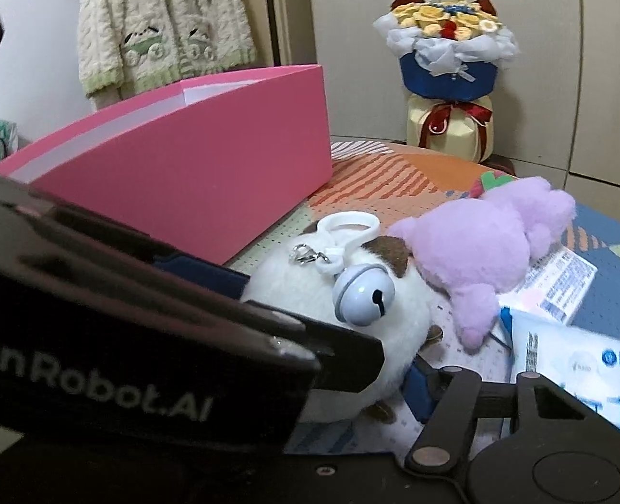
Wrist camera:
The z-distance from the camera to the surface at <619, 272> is 19.9 cm.
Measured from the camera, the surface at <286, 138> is 27.0 cm away.
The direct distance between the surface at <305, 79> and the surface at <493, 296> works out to 21.9 cm.
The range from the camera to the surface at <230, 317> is 6.4 cm.
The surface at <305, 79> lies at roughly 27.0 cm from the camera.
